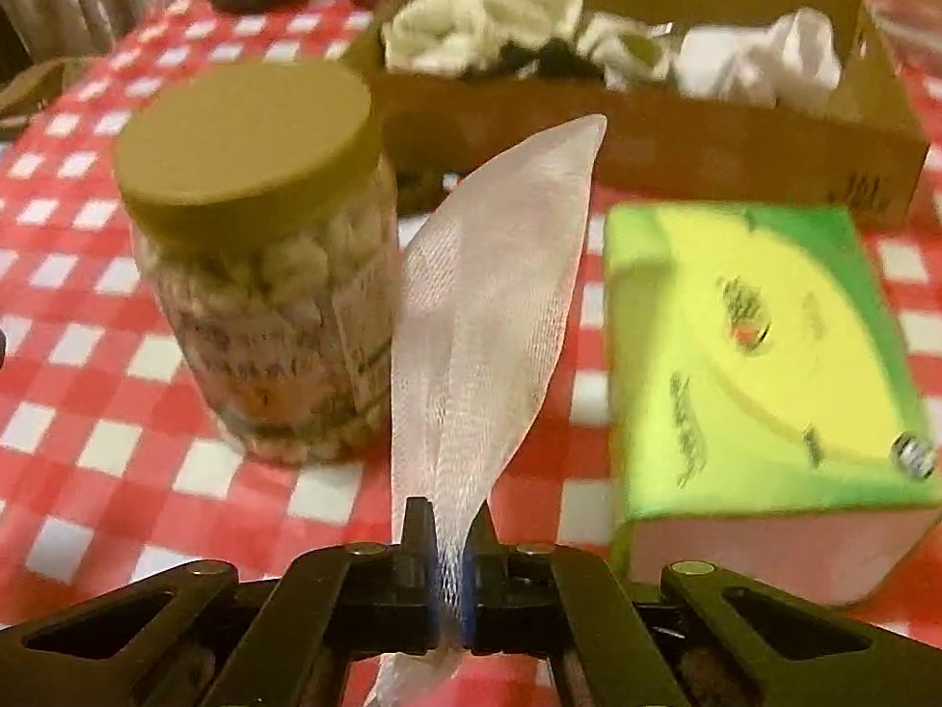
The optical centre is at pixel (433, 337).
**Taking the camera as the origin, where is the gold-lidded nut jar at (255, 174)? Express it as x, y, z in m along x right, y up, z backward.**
(-0.057, 0.051, -0.207)

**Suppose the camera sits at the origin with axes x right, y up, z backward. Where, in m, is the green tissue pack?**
(0.088, -0.028, -0.178)

